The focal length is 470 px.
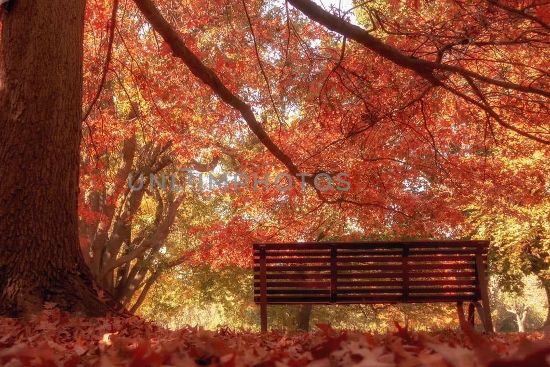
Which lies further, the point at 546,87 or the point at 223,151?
the point at 223,151

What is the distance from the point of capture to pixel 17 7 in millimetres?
3054

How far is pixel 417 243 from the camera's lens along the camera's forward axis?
5.41 metres

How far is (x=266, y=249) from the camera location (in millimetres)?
5470

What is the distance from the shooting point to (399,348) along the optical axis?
4.23ft

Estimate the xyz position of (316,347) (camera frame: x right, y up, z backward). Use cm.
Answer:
(12, -50, -144)

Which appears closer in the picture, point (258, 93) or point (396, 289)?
point (396, 289)

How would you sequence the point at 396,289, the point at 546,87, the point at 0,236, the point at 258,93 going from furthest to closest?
1. the point at 258,93
2. the point at 396,289
3. the point at 546,87
4. the point at 0,236

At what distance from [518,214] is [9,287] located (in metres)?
9.85

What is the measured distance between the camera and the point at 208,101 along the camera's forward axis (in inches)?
355

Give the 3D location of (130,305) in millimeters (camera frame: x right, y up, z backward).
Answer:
(-5592, -4707, -17660)

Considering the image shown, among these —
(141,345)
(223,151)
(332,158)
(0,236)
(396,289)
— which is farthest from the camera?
(223,151)

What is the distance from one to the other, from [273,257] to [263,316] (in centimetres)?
84

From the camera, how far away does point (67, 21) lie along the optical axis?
3.20m

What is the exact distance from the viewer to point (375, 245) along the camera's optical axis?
17.7ft

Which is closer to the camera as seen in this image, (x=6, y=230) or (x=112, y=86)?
(x=6, y=230)

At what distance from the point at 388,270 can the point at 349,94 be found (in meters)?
2.27

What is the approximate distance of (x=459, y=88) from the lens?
5.19m

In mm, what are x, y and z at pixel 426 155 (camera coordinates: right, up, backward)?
(2298, 429, -7321)

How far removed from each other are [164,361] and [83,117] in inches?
214

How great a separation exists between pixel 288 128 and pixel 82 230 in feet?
23.8

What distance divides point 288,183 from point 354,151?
187 cm

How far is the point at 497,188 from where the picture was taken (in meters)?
7.90
